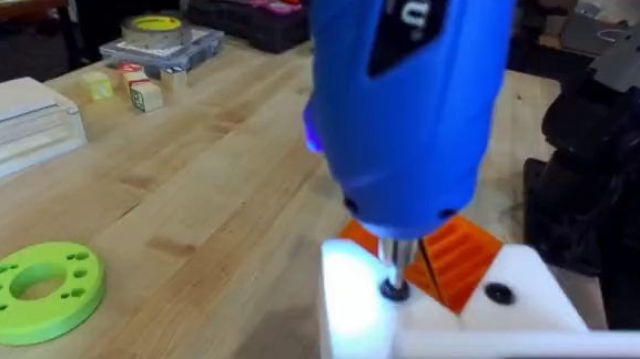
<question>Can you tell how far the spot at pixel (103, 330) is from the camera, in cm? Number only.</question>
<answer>29.5</answer>
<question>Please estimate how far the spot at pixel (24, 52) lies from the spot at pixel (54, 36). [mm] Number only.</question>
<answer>383</answer>
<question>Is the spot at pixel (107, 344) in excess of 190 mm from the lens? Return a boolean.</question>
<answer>True</answer>
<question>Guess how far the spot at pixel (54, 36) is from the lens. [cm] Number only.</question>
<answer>307.3</answer>
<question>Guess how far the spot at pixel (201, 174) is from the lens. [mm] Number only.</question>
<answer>465</answer>
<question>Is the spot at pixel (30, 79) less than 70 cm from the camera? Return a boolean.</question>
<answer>True</answer>
